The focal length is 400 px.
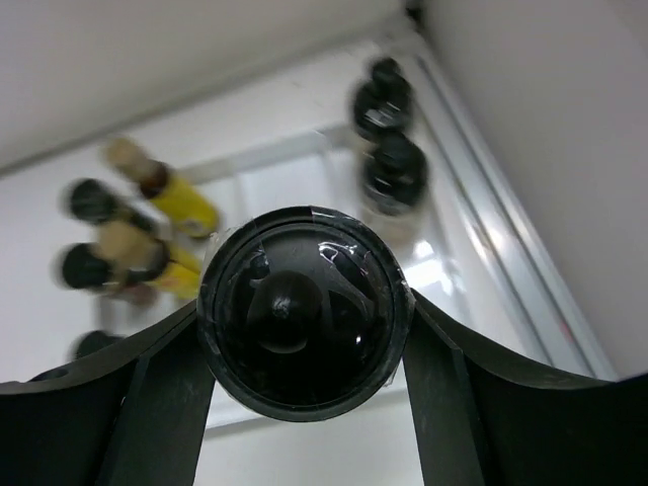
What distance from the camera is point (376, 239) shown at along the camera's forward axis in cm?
11.6

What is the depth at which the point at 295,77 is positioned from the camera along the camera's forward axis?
0.49 metres

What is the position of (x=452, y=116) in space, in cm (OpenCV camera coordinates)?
(14.6, -14.9, 46.1)

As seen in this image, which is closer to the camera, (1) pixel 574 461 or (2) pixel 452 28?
(1) pixel 574 461

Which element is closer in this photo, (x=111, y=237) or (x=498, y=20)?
(x=111, y=237)

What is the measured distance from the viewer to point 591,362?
359 millimetres

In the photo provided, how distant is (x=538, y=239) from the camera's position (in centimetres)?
40.1

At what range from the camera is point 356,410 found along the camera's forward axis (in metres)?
0.36

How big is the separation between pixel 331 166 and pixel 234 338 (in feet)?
1.15

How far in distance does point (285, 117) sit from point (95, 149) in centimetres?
24.6

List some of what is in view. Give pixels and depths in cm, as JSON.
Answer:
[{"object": "black-capped bottle", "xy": [305, 315], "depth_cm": 10.5}]

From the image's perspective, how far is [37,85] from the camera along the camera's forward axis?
0.44 meters

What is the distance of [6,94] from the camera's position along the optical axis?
17.06 inches

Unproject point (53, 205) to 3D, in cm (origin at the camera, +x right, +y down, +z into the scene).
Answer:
(-33.3, -5.0, 48.3)

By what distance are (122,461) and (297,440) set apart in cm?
31.7

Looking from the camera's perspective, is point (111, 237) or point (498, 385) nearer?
point (498, 385)

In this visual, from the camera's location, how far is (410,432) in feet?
1.14

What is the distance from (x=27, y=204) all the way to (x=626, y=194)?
24.70 inches
